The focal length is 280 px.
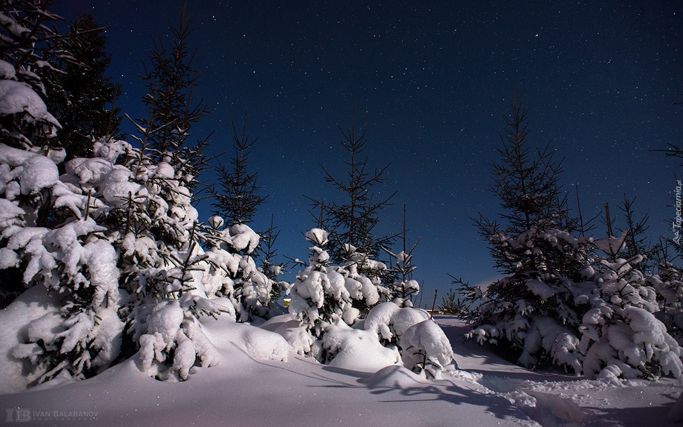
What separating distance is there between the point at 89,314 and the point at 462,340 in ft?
30.7

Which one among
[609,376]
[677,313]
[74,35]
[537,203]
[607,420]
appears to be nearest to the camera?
[607,420]

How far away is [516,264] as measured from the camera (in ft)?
29.1

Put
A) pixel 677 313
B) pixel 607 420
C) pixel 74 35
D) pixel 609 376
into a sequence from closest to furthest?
1. pixel 607 420
2. pixel 74 35
3. pixel 609 376
4. pixel 677 313

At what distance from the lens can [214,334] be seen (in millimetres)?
3934

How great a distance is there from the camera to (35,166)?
3.28m

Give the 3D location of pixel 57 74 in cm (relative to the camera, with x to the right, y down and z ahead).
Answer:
(-511, -251, 500)

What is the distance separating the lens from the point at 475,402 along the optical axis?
2951 mm

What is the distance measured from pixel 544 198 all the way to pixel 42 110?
1176 centimetres

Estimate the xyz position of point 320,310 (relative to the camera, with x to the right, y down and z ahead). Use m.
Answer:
(-0.41, 1.85, 5.28)

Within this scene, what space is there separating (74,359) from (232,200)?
5.58 meters

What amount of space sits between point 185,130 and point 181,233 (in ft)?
9.04

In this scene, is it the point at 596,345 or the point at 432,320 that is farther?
the point at 596,345

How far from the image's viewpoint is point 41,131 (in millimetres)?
3627

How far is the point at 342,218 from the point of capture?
8.80 metres

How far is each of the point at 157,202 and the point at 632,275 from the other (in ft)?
29.6

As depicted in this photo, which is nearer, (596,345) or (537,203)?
(596,345)

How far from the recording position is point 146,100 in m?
6.49

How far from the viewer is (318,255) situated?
218 inches

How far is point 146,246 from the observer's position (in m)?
3.92

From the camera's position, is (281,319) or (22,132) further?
(281,319)

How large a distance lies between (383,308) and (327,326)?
3.88ft

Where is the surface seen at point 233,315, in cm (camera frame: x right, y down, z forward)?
(-167, 158, 430)
